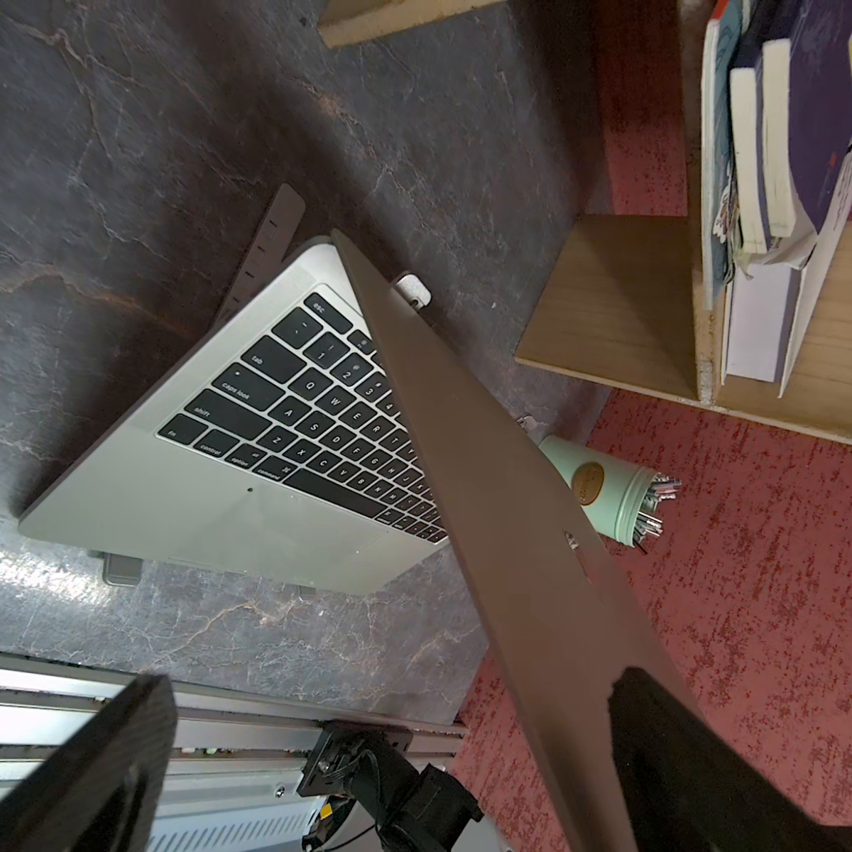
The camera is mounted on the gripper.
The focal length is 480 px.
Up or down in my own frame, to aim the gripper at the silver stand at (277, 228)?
Up
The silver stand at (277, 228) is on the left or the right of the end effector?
Left
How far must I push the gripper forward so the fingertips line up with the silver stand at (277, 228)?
258 mm
